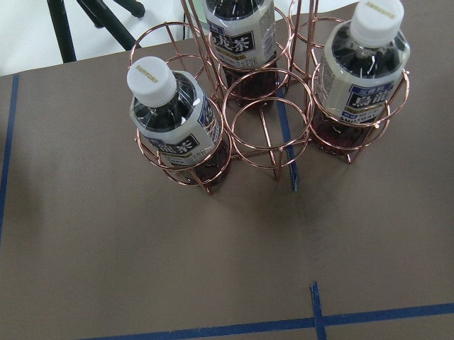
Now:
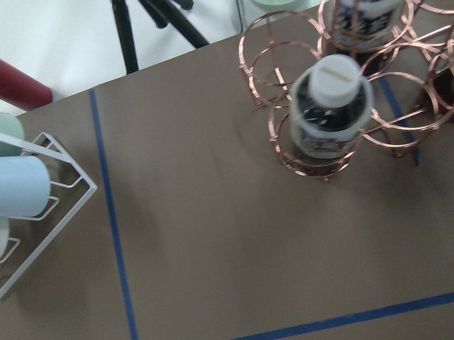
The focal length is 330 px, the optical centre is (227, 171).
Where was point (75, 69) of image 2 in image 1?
[20, 56]
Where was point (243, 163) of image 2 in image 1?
[137, 166]
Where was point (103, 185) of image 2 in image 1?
[2, 168]
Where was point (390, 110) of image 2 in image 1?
[280, 138]
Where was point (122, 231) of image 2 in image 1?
[8, 214]
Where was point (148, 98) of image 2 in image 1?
[66, 90]
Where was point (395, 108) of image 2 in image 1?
[286, 136]
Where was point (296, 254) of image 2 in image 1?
[165, 261]
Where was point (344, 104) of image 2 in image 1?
[159, 104]
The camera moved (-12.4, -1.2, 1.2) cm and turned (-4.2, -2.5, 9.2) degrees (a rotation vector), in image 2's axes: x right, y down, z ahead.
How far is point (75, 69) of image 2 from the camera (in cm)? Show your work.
In image 1: (20, 56)
Lens distortion: small
Corrected for the turn = (20, 56) rotated by (4.2, 2.5, -9.2) degrees = (17, 66)
Parallax in x = 17 − 75 = -58 px
Pixels from centre = 17 − 227 = -210 px
Depth = (focal length × move right − pixels from centre × move ahead) / parallax = (330 × (-12.4) − (-210) × 1.2) / (-58) = (-4092 − (-252)) / (-58) = -3840 / (-58) = 66.2 cm
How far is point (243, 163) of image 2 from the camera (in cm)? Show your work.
In image 1: (137, 166)
Lens distortion: small
Corrected for the turn = (137, 166) rotated by (4.2, 2.5, -9.2) degrees = (150, 155)
Parallax in x = 150 − 243 = -93 px
Pixels from centre = 150 − 227 = -77 px
Depth = (focal length × move right − pixels from centre × move ahead) / parallax = (330 × (-12.4) − (-77) × 1.2) / (-93) = (-4092 − (-92.4)) / (-93) = -3999.6 / (-93) = 43.0 cm
